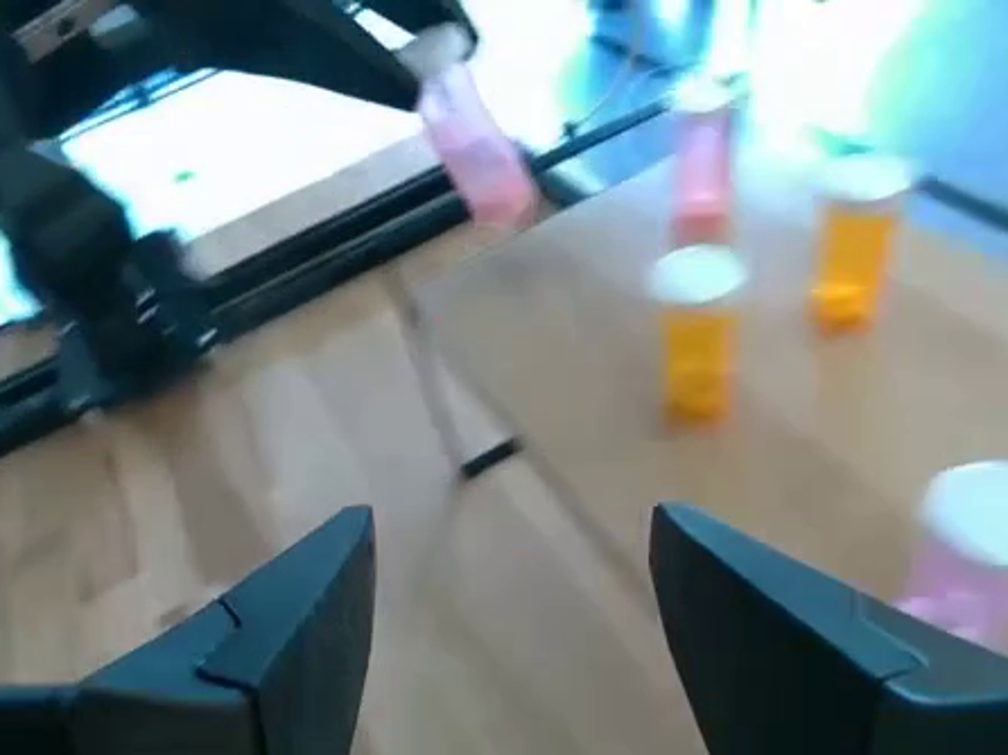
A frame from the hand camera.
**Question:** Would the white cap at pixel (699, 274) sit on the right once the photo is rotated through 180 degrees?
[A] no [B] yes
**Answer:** A

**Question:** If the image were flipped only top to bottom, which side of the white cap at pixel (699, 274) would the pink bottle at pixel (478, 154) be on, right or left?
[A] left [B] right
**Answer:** A

